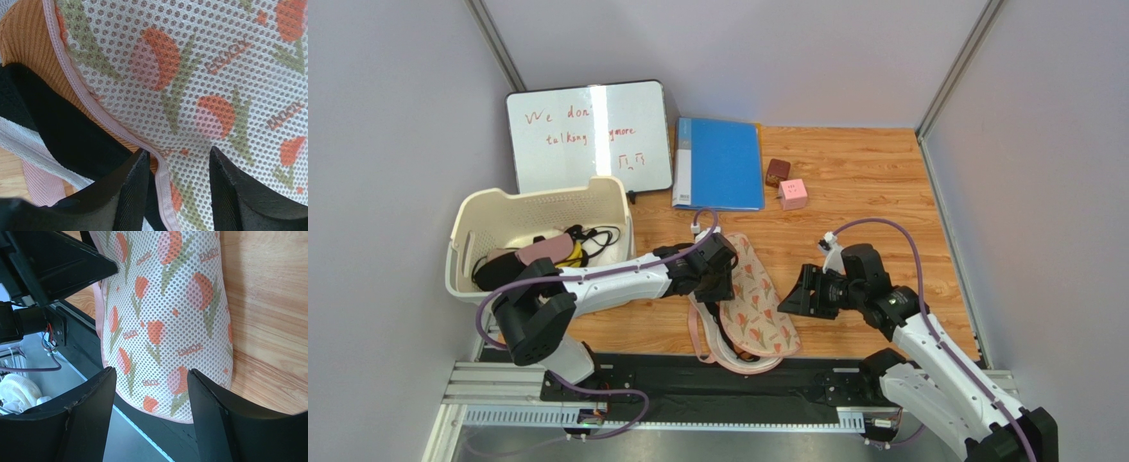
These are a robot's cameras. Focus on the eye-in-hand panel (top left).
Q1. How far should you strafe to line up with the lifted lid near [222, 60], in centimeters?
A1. My estimate is 2.1 cm right.

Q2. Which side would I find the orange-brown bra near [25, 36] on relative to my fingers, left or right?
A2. Looks like left.

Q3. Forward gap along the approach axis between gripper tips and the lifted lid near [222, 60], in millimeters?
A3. 22 mm or so.

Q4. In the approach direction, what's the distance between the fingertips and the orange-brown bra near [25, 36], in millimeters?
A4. 12 mm in the pointing direction.

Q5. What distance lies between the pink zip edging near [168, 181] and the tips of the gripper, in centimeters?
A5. approx 1.7 cm

